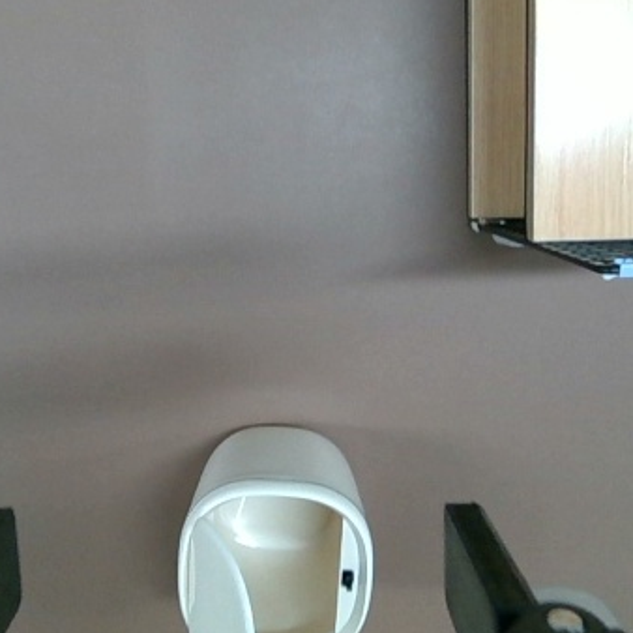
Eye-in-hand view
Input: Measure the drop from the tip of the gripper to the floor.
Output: 44.4 cm
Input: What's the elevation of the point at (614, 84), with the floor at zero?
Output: 15.4 cm
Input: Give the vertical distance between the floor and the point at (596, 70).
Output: 15.5 cm
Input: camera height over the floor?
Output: 59.2 cm
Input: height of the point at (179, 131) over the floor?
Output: 0.0 cm
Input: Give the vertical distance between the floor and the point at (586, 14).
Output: 15.5 cm
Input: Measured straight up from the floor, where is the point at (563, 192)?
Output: 15.5 cm
